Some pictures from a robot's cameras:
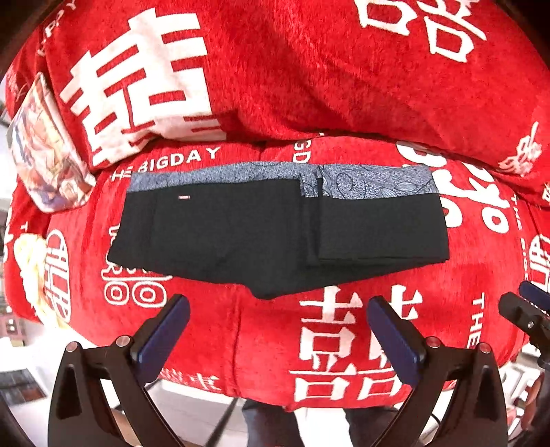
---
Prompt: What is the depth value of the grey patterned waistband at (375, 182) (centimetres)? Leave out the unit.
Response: 28.8

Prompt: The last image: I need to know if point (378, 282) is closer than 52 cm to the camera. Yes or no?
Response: Yes

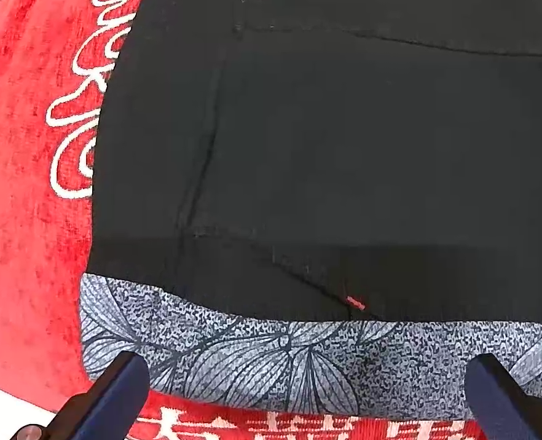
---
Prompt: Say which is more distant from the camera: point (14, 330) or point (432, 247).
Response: point (14, 330)

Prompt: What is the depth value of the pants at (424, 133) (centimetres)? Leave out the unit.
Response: 15.9

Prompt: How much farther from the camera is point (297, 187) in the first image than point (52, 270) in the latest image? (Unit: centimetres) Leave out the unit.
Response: 13.2

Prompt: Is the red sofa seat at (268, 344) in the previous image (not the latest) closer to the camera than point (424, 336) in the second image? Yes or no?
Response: No

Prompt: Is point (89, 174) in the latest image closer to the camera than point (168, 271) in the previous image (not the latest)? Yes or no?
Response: Yes

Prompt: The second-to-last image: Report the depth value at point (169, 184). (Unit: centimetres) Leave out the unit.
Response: 32.9

